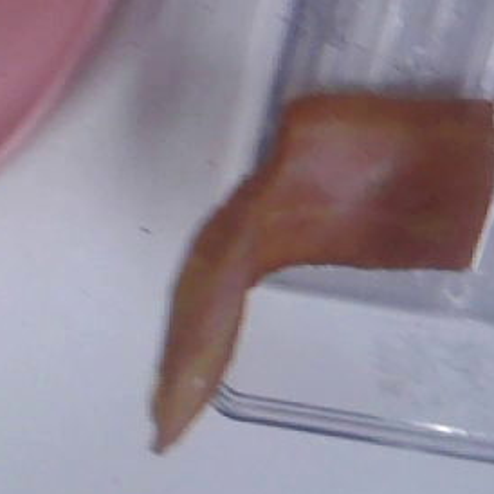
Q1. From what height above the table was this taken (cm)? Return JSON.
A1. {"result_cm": 21.0}

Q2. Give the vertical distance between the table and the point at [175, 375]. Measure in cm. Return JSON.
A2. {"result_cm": 8.2}

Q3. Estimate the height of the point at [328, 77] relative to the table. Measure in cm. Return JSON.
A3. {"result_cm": 0.0}

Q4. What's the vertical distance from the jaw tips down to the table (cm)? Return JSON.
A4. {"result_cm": 10.4}

